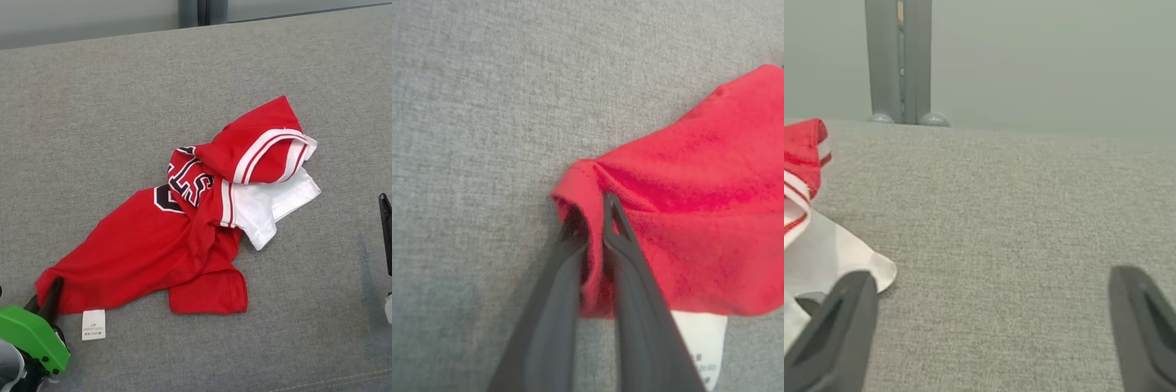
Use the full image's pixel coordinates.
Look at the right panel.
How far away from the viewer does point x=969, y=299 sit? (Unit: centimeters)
Looks like 25.0 centimeters.
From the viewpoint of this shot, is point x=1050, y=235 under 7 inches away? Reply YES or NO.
NO
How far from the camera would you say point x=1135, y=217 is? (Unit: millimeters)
I'd say 321 millimeters.
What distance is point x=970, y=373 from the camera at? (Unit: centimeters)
Close to 21.6 centimeters.
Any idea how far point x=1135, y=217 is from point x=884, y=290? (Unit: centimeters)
approx 14.7 centimeters
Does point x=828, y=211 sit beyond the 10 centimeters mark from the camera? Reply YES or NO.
YES
